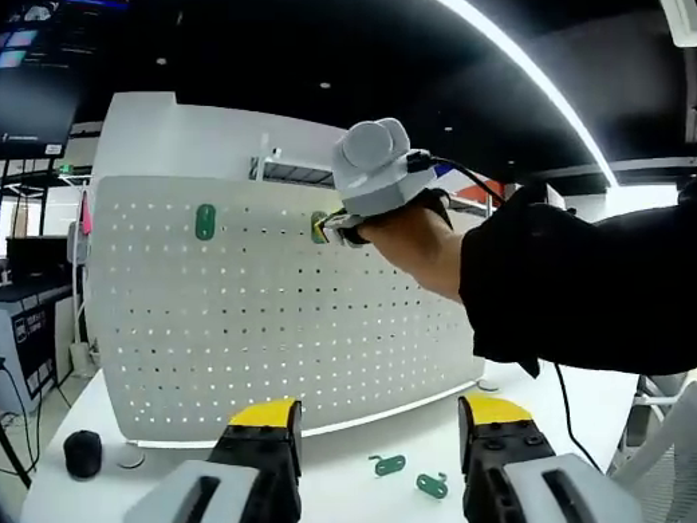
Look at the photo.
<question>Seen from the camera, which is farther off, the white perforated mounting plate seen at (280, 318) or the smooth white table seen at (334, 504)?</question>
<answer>It would be the white perforated mounting plate.</answer>
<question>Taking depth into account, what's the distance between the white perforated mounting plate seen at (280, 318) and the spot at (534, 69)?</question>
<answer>It's about 2444 mm.</answer>
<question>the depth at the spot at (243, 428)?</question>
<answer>Estimated at 81 mm.</answer>
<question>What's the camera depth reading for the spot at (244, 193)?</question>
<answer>It's 338 mm away.</answer>
